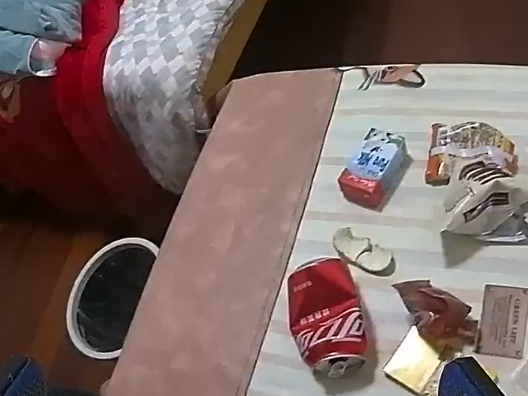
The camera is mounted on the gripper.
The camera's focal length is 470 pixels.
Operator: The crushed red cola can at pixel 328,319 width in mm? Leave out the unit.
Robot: 79
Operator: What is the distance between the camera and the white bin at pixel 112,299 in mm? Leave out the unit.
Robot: 998
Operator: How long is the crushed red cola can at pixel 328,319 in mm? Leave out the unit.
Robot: 117
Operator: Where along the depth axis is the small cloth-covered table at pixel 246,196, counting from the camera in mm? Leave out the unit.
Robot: 633
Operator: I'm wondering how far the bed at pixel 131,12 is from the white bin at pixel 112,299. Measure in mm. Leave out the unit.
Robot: 680
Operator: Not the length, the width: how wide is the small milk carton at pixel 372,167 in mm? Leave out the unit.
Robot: 64
